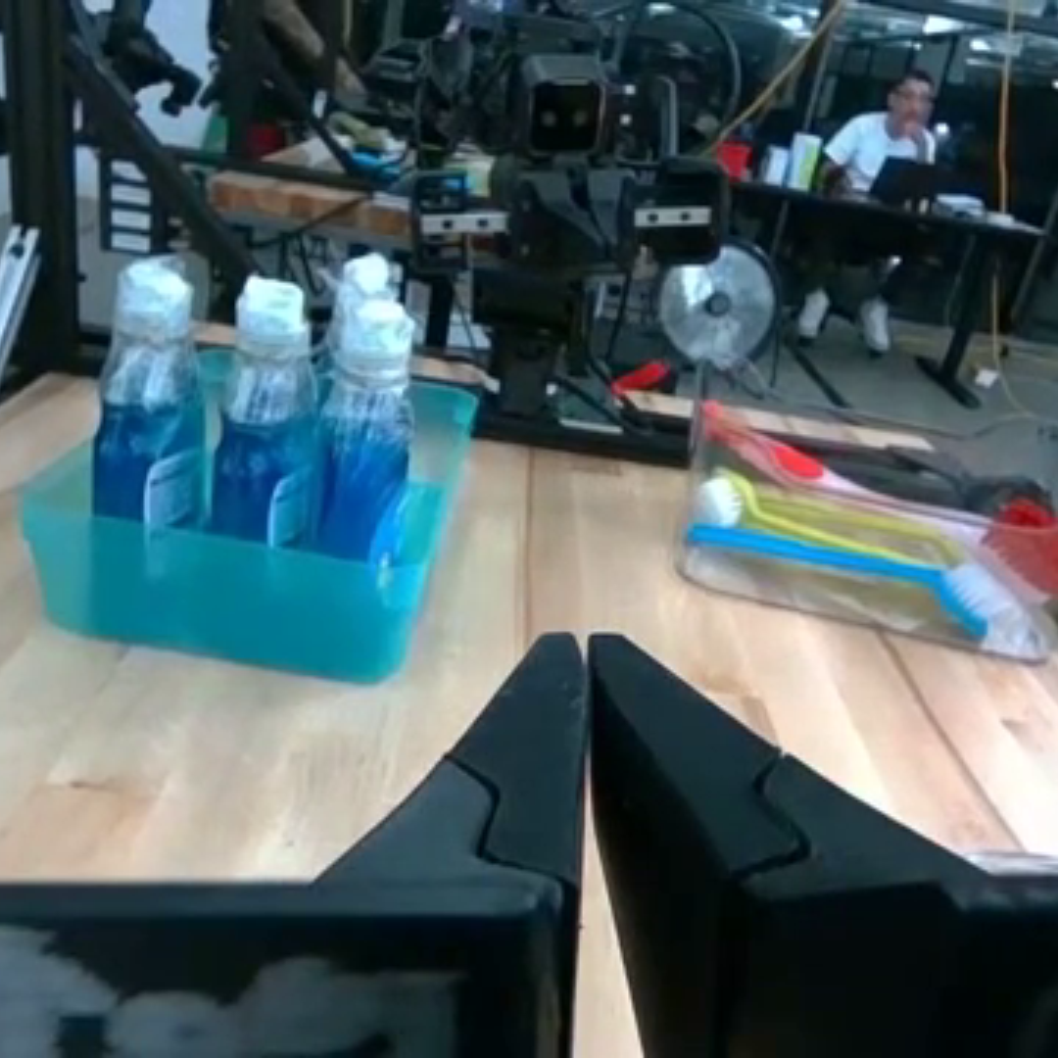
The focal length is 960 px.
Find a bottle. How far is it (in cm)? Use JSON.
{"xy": [265, 495], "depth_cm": 41.4}
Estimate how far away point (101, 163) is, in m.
0.712
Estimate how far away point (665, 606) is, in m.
0.559
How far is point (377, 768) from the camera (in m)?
0.401
